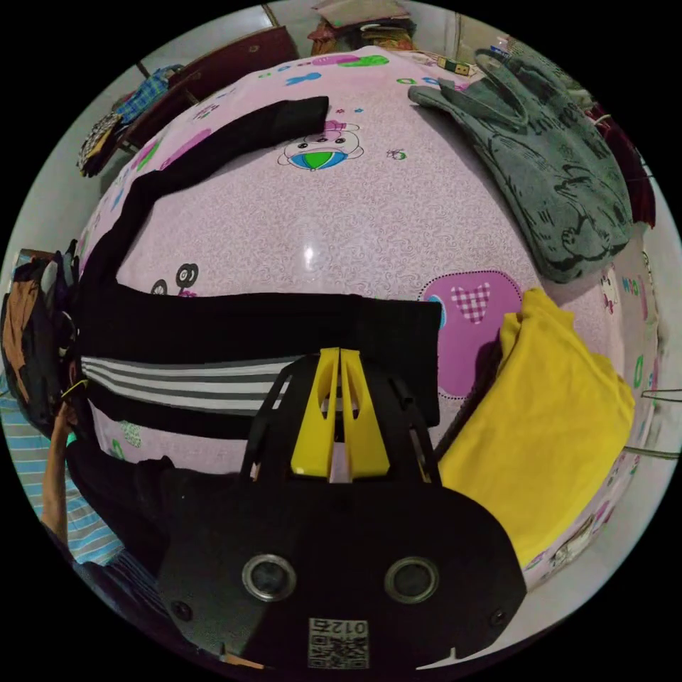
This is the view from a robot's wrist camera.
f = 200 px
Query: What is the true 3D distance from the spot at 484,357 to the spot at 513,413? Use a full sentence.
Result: The real-world distance between the spot at 484,357 and the spot at 513,413 is approximately 0.076m.
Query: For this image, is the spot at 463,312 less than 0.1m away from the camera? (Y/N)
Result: N.
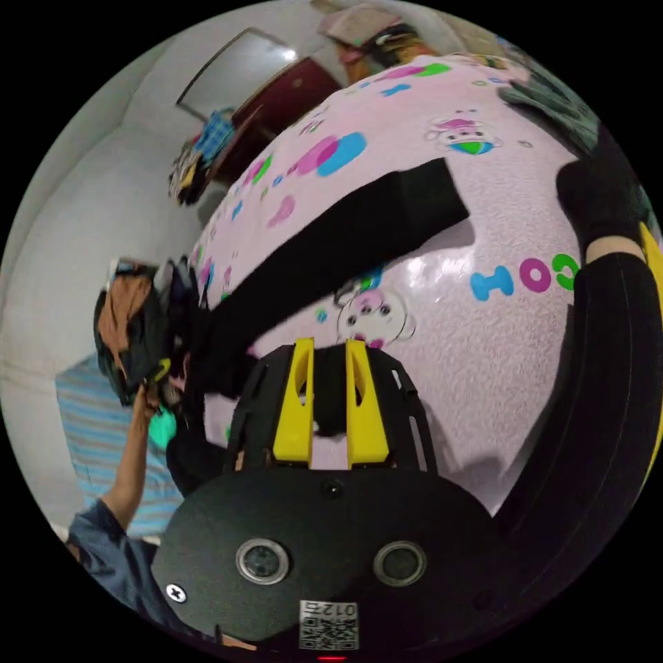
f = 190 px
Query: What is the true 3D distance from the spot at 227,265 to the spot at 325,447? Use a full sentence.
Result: The real-world distance between the spot at 227,265 and the spot at 325,447 is approximately 0.571m.
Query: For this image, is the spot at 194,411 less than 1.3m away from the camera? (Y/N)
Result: Y.
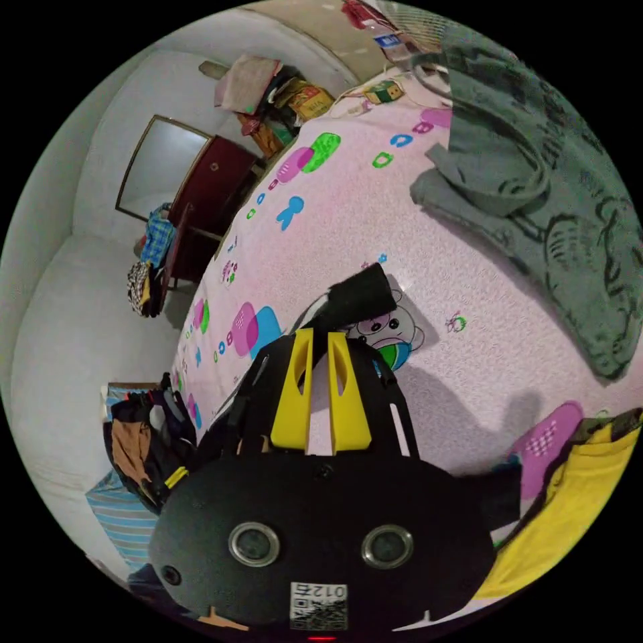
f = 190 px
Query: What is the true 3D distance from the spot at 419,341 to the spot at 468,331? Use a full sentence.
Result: The real-world distance between the spot at 419,341 and the spot at 468,331 is approximately 0.057m.
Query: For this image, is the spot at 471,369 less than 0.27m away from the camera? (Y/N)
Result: Y.
